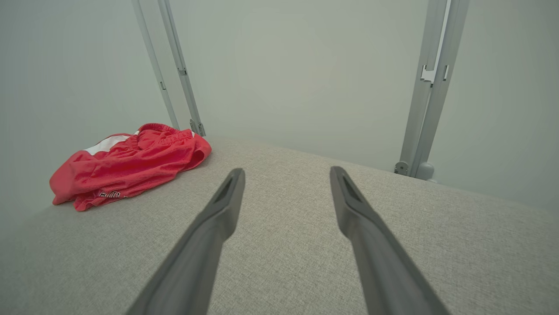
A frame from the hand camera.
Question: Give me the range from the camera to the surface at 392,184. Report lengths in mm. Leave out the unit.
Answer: 340

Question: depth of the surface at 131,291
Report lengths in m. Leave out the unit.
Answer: 0.223

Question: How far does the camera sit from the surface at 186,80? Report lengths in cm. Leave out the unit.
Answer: 104.6

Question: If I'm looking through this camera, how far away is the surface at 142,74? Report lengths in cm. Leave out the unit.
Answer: 88.3

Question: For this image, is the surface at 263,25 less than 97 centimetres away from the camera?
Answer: yes

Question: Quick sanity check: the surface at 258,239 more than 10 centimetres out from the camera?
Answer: yes

